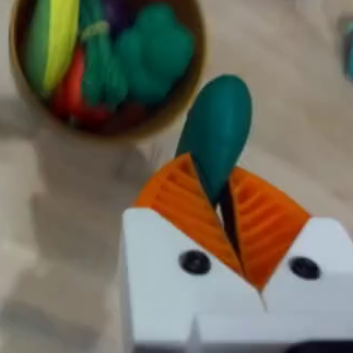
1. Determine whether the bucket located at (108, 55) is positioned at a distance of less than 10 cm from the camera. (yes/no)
No
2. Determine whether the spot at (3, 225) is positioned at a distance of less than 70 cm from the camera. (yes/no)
Yes
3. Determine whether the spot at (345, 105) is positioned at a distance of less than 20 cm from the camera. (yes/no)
No
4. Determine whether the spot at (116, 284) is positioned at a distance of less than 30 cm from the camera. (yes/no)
No
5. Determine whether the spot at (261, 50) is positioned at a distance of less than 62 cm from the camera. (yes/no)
Yes
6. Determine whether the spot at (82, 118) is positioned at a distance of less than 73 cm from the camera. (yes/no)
Yes
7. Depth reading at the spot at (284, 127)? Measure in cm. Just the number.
45.3
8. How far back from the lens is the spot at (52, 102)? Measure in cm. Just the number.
30.8
